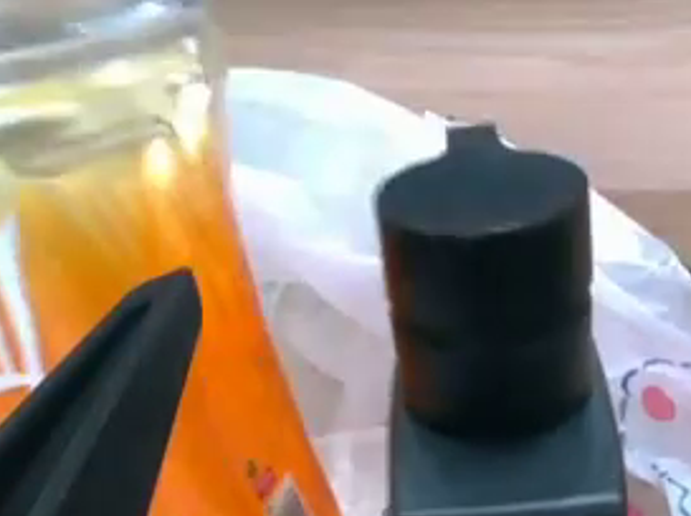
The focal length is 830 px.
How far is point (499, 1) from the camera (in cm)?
38.5
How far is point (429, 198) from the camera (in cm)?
11.8
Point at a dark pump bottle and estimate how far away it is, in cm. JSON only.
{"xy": [507, 454], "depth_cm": 12.3}
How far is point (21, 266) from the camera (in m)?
0.126
